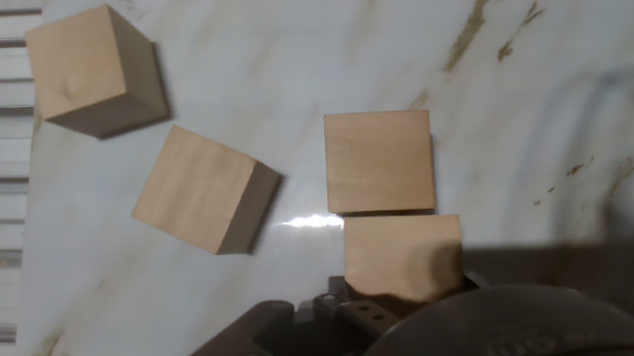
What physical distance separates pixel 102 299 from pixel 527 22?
0.29m

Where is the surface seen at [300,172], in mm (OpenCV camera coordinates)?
(-10, -3, 272)

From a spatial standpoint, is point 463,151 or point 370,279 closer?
point 370,279

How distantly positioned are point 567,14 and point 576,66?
3.1cm

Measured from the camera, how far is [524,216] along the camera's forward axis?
25.4 cm

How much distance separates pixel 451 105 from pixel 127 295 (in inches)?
8.61

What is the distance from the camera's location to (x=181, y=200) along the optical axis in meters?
0.23

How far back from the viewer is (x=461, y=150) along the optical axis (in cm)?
26.2

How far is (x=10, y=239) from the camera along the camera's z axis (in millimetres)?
290

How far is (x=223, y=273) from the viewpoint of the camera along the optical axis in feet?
0.89

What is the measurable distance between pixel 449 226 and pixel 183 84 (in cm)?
18.7

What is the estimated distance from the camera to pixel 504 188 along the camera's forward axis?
257mm

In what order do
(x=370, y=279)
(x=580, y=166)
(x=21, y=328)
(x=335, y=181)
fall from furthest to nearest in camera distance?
(x=21, y=328), (x=580, y=166), (x=335, y=181), (x=370, y=279)

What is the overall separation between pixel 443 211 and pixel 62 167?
0.23 meters

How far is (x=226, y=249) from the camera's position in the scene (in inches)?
9.27

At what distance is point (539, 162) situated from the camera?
0.26 m

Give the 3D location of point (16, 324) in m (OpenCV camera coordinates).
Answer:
(-0.181, 0.088, 0.283)

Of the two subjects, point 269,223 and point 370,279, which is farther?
point 269,223

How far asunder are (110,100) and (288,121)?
0.315 feet

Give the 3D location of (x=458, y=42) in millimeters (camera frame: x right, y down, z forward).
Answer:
(82, -79, 270)

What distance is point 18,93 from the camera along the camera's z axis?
0.30 meters

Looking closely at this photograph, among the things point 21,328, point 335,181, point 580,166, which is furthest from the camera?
point 21,328

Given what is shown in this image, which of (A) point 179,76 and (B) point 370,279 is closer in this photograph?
(B) point 370,279
